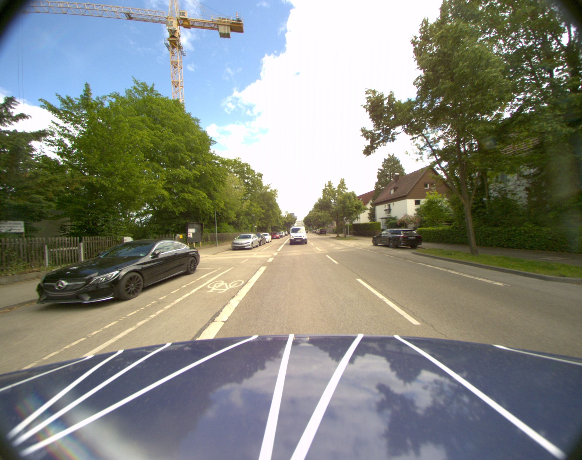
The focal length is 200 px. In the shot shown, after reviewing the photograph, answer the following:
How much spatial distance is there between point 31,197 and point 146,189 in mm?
4306

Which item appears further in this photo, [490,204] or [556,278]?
[490,204]

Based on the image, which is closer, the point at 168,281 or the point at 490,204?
the point at 168,281

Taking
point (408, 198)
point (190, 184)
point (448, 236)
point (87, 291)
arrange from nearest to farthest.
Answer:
point (87, 291)
point (448, 236)
point (190, 184)
point (408, 198)

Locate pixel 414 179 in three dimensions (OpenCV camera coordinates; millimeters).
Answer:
(19793, -8496, 33117)

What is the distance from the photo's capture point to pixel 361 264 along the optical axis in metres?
9.28

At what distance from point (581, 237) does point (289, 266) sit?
1214 centimetres

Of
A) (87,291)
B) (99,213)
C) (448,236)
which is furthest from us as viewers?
(448,236)

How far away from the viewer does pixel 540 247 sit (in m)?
9.81

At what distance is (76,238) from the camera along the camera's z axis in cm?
927

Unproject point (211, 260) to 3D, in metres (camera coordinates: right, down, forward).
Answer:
(-4.98, 1.74, 12.67)

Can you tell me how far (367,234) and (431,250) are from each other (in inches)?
824

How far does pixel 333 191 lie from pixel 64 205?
111ft

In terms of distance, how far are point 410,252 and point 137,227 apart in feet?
67.9

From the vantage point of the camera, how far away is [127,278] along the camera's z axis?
5.00 m

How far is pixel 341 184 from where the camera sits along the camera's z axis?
36787 mm

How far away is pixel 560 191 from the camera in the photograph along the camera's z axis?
930 cm

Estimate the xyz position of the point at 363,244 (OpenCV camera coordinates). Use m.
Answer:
(7.23, 1.19, 20.68)

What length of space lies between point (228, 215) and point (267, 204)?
99.3 feet

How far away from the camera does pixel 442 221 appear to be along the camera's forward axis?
2362cm

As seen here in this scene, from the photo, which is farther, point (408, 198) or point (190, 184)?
point (408, 198)

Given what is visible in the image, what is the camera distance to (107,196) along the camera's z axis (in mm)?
9214

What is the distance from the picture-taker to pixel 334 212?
36.2 m
